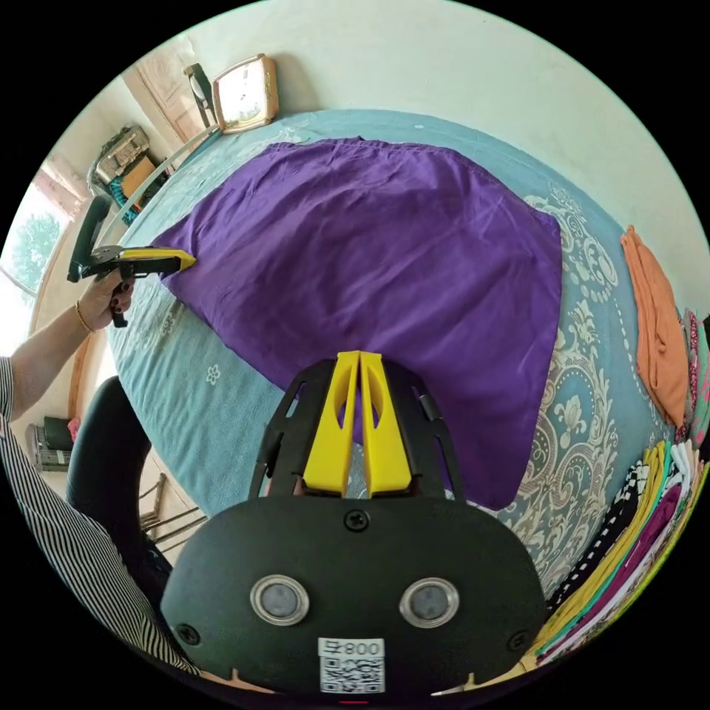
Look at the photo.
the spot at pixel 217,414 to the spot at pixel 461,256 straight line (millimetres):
359
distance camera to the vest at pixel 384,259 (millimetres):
222
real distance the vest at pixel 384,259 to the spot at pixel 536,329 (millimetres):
198
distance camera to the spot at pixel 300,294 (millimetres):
216
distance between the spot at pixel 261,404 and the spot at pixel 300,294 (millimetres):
127
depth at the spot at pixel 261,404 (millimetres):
208
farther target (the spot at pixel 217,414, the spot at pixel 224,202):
spot at pixel 224,202
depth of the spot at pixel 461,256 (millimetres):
218
